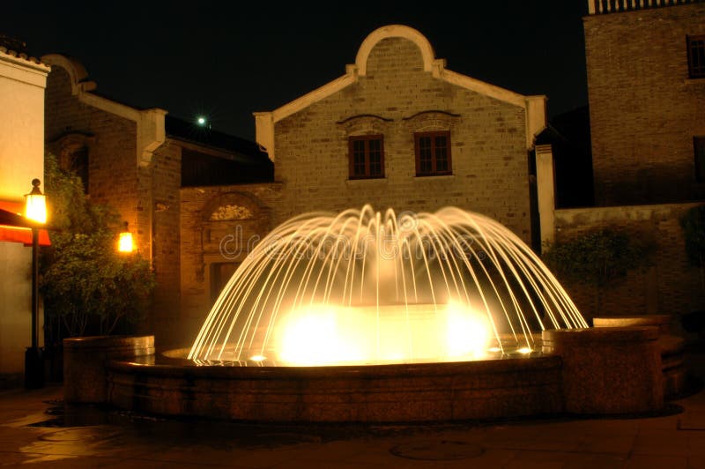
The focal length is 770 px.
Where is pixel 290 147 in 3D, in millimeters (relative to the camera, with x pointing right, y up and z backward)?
(-2086, 2915, -25891)

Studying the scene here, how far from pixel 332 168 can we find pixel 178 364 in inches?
627

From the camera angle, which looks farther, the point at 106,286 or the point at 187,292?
the point at 187,292

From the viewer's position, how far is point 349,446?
25.5ft

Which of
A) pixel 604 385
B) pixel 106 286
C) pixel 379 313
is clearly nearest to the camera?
pixel 604 385

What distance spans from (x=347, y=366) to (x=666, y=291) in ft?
53.1

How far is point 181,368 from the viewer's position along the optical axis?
945cm

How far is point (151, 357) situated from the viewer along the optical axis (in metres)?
11.9

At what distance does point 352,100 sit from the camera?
84.0ft

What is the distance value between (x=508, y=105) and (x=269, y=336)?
1091cm

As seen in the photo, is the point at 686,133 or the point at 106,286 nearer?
the point at 106,286

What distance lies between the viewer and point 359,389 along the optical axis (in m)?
8.76

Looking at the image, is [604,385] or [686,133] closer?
[604,385]

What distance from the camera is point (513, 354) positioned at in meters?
10.7

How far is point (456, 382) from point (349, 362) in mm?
1796

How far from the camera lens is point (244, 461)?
23.7 feet

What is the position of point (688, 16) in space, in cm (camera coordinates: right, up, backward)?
(1085, 704, -2488)

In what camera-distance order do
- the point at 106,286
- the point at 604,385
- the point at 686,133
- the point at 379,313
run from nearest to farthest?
the point at 604,385
the point at 379,313
the point at 106,286
the point at 686,133

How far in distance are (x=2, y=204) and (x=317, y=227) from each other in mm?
13731

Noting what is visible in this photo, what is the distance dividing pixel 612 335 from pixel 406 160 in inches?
654

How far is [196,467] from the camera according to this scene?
701 cm

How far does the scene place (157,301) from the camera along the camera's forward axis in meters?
25.5

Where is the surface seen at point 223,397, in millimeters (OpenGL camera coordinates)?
(-1541, -1941, -9203)
